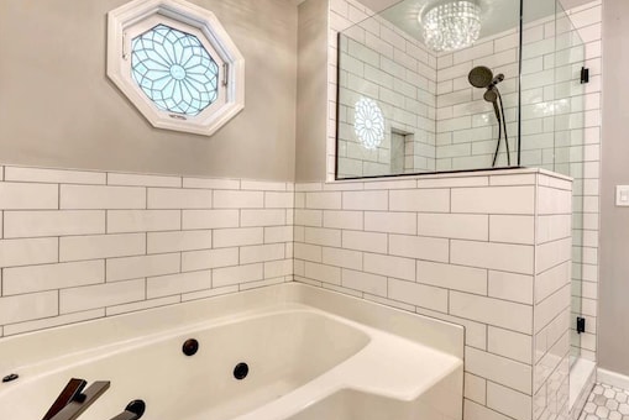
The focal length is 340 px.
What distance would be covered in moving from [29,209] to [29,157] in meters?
0.19

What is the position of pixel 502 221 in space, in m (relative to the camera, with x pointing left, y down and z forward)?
(-0.68, 0.04, 1.18)

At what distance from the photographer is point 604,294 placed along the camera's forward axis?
5.94 feet

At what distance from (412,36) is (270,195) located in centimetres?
133

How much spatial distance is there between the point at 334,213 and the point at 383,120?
2.34 ft

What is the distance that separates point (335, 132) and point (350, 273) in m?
0.80

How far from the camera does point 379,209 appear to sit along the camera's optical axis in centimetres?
160

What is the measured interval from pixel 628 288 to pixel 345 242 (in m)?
1.56

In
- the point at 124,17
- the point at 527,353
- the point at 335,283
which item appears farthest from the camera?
the point at 335,283

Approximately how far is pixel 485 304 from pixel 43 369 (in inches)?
64.0

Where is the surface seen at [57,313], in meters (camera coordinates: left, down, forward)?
(0.98, 0.39, 1.37)

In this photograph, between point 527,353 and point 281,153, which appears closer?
point 527,353

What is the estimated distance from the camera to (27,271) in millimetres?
1307

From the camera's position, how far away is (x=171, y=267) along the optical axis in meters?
1.62

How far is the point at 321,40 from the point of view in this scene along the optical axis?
1926 millimetres

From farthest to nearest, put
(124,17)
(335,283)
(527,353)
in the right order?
(335,283), (124,17), (527,353)

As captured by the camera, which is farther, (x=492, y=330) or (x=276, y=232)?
(x=276, y=232)

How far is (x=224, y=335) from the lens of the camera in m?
1.67

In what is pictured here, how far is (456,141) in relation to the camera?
1923 millimetres

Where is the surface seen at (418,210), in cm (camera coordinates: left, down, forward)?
(-46, 0, 144)

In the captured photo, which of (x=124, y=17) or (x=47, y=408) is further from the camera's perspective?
(x=124, y=17)

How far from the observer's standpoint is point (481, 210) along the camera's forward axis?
1.23 m

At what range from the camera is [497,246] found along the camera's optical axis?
3.91 feet
